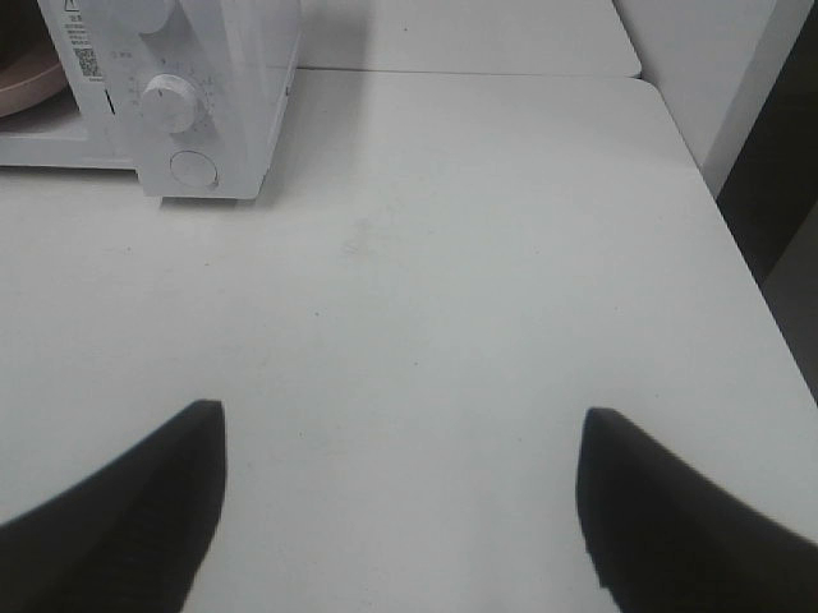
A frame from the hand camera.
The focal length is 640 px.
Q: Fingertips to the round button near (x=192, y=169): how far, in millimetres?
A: 437 mm.
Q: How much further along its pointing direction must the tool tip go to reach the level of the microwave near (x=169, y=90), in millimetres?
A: 360 mm.
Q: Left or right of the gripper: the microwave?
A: Left.
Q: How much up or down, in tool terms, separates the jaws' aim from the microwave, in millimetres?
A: Up 39 mm.
